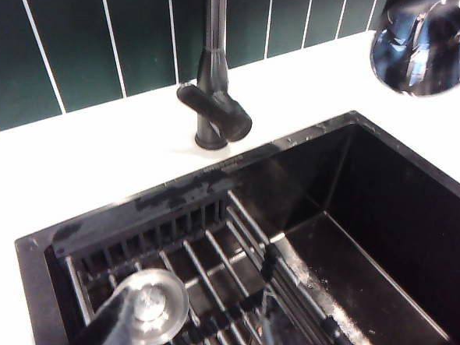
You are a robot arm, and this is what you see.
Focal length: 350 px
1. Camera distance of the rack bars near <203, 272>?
0.425 metres
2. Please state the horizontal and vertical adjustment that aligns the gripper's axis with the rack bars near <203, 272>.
0.028 metres to the left and 0.246 metres down
